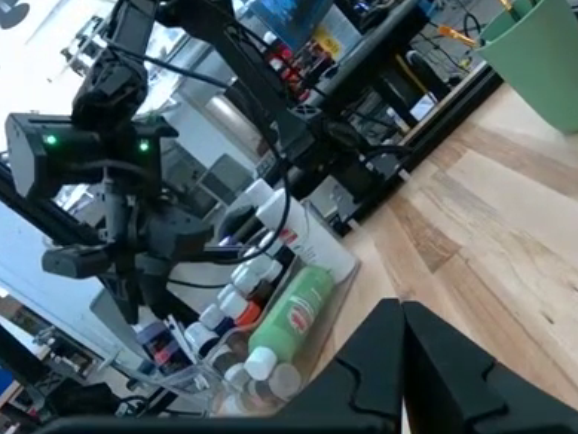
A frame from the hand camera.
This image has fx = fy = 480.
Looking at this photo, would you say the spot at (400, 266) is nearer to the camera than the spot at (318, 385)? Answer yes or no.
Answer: no
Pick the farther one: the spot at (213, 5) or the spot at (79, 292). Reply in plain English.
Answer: Of the spot at (213, 5) and the spot at (79, 292), the camera is farther from the spot at (79, 292).
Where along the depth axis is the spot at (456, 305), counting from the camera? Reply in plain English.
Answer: Relative to the camera, the spot at (456, 305) sits at a depth of 39 centimetres.
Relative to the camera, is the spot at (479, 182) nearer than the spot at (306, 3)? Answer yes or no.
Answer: yes
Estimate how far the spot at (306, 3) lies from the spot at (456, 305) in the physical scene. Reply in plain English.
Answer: The distance from the spot at (456, 305) to the spot at (306, 3) is 97 centimetres.
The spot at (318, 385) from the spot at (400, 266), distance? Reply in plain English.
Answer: distance from the spot at (318, 385) to the spot at (400, 266) is roughly 48 centimetres
